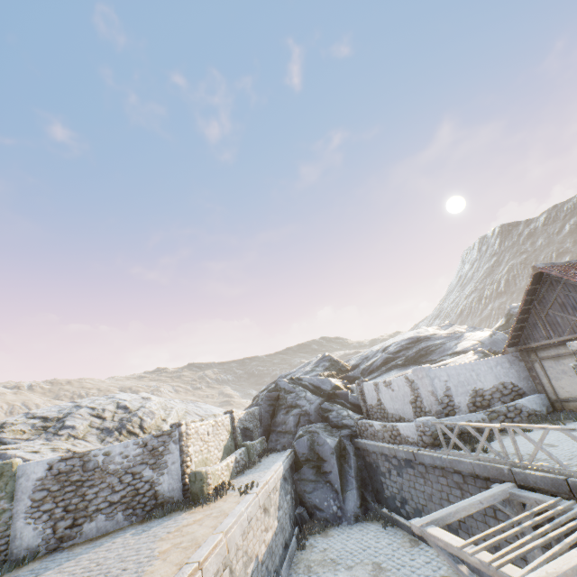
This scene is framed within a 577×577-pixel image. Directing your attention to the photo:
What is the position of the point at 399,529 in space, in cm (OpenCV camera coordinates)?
(501, 1085, 1298)

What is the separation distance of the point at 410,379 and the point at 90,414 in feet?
67.4

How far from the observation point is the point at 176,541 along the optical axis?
8.54 meters

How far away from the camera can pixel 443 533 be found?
254 inches

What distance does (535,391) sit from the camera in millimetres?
13281

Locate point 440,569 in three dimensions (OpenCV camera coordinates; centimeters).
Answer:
(522, 965, 991)

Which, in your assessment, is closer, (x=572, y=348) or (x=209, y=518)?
(x=572, y=348)

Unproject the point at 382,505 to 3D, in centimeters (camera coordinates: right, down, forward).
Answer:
(479, 1103, 1468)

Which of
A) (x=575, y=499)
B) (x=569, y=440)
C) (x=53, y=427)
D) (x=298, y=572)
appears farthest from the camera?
(x=53, y=427)

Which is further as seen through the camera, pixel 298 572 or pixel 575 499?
pixel 298 572

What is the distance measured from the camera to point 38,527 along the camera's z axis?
1012 centimetres

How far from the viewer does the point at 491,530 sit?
19.7 feet

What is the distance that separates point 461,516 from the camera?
713cm

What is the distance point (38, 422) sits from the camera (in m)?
18.8

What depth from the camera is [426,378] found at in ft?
43.0

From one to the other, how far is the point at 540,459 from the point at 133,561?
1188cm

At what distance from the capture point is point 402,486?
43.5ft

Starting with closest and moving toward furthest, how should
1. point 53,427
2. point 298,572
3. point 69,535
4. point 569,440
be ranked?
point 569,440, point 69,535, point 298,572, point 53,427

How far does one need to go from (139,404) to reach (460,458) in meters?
21.6

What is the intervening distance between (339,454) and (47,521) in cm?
1354

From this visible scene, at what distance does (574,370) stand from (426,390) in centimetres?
632

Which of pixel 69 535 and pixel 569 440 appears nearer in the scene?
pixel 569 440

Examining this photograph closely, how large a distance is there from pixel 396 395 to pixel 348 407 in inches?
235
